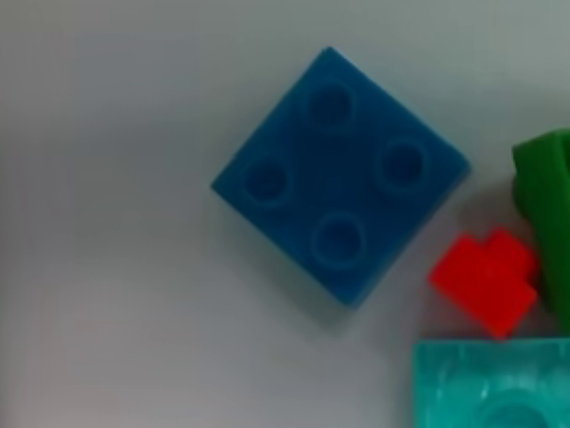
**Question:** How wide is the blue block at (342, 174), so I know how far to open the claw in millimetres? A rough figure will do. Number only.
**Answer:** 31

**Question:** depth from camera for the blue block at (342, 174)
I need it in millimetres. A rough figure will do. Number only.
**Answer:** 191

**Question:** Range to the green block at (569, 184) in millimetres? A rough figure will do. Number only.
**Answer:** 183

